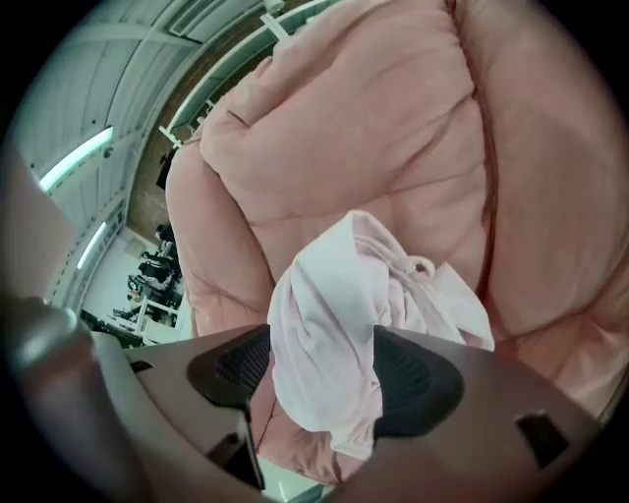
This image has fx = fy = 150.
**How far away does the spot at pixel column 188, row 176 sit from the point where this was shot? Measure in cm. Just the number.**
22.2

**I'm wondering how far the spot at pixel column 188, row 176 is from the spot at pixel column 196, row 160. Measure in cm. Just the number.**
3.5

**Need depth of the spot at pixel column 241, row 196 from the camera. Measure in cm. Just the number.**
23.4

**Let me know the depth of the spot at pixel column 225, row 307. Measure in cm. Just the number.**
27.4

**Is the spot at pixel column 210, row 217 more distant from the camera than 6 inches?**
yes

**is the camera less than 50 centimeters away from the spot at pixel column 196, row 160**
yes

